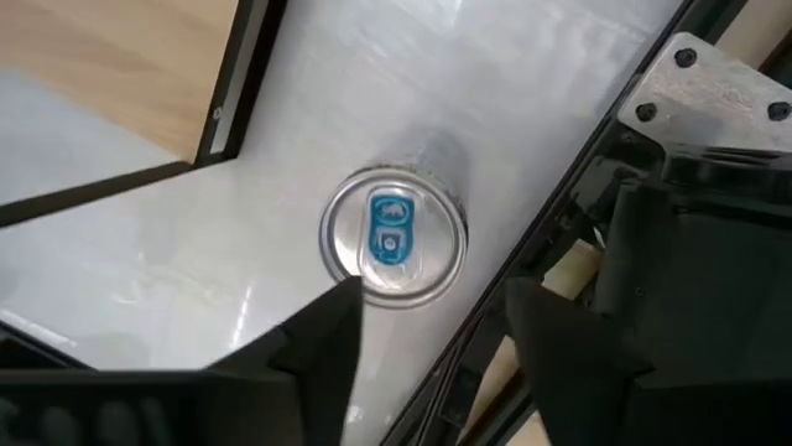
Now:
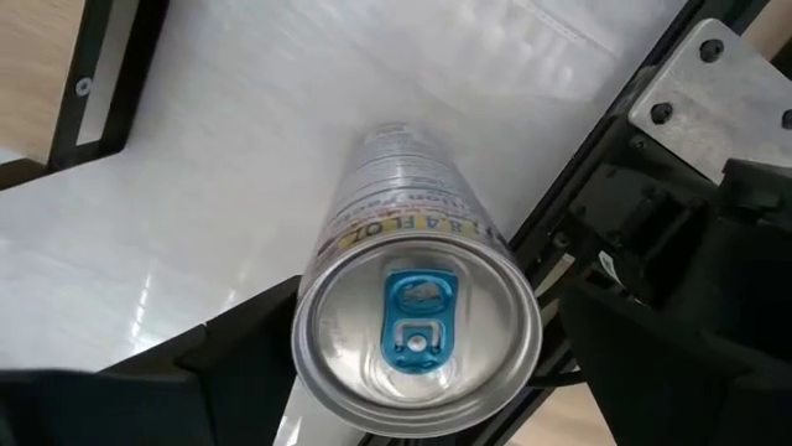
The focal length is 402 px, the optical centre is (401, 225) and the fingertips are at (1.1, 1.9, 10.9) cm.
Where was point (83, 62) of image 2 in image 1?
[218, 95]
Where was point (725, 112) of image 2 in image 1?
[706, 107]
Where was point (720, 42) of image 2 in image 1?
[693, 51]
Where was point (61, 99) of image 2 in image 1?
[205, 121]
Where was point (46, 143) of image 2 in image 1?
[194, 150]
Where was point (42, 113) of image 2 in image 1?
[193, 130]
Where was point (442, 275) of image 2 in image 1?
[404, 199]
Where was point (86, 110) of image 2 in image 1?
[217, 129]
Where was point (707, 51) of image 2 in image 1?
[681, 58]
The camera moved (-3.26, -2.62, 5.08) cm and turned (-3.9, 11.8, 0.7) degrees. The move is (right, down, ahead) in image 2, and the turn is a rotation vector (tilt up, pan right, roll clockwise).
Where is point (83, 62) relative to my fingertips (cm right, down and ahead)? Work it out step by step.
Match in image 1: (218, 95)
Lens distortion: small, but there's too little parallax to triangulate reliably
Depth: about 14.5 cm
Right of the camera: about -11.6 cm
Down from the camera: about -6.0 cm
From the fingertips = (right, down, depth) - fingertips = (-11.6, -6.0, 14.5) - (1.1, 1.9, 10.9) = (-12.7, -7.9, 3.6) cm
If I closed now, would that point be between the fingertips? no
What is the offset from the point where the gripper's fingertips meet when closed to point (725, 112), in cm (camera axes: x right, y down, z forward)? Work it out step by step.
Match in image 1: (706, 107)
Lens distortion: small
Without the rotation = (706, 107) rotated by (3.9, -11.8, -0.7) degrees = (595, 90)
Shift in x = 595 - 725 = -130 px
Pixels from centre = 595 - 401 = 194 px
Depth = (focal length * move right - pixels from centre * move ahead) / shift = (402 * (-3.26) - 194 * 5.08) / (-130) = (-1310.52 - 985.52) / (-130) = -2296.04 / (-130) = 17.7 cm
Right of the camera: about 14.5 cm
Down from the camera: about -5.1 cm
From the fingertips = (right, down, depth) - fingertips = (14.5, -5.1, 17.7) - (1.1, 1.9, 10.9) = (13.4, -7.0, 6.8) cm
If I closed now, would that point be between the fingertips? no
